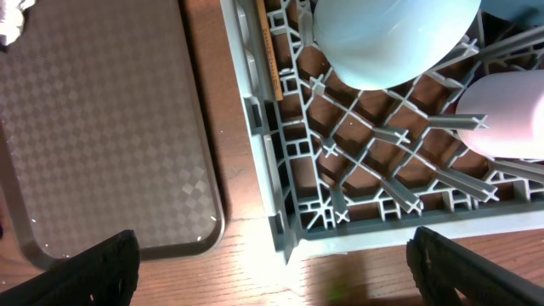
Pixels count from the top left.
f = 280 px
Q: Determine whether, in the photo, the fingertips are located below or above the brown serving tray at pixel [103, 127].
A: In the photo, the fingertips are below the brown serving tray at pixel [103, 127].
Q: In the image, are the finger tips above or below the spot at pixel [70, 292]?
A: In the image, the finger tips are above the spot at pixel [70, 292].
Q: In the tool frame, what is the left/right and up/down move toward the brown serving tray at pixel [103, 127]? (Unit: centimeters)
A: Aligning the claw with the brown serving tray at pixel [103, 127] in the gripper's frame takes 21.0 centimetres to the left and 4.4 centimetres down.
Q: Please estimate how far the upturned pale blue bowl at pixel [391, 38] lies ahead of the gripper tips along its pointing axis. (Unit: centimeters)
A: Close to 12.0 centimetres.
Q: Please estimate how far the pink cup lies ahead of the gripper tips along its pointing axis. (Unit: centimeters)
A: Close to 10.9 centimetres.
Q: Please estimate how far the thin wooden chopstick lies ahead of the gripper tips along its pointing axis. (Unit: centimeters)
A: Close to 22.2 centimetres.
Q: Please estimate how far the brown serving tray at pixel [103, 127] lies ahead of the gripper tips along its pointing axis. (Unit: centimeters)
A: Close to 25.2 centimetres.
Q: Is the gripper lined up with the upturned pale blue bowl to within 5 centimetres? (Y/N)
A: N
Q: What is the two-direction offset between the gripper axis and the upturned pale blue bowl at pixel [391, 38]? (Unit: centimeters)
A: It's 7.8 centimetres to the right and 6.4 centimetres up.
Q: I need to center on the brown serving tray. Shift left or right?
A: The brown serving tray? left.
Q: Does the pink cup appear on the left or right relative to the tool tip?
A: Going by the photo, right.
